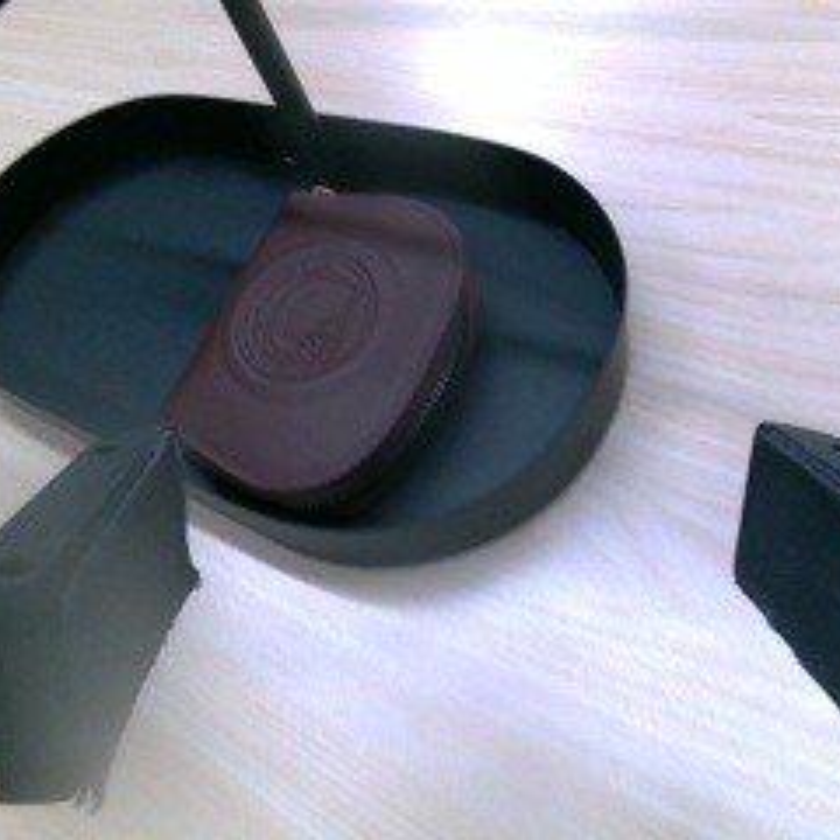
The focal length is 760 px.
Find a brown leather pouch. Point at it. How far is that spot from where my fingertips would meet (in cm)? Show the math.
Where the fingertips would meet: pixel (454, 463), depth ≈ 11.2 cm
Brown leather pouch: pixel (330, 351), depth ≈ 23.4 cm
Ahead = object depth − fingertip depth = 23.4 − 11.2 = 12.2 cm
Right of the fingertips ≈ -2.8 cm
Down from the fingertips ≈ -2.7 cm
Total distance = √(ahead² + right² + down²) = √(12.2² + (-2.8)² + (-2.7)²) = 12.8 cm
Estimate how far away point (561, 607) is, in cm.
20.7
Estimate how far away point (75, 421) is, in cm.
28.3
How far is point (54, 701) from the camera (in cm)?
6.8
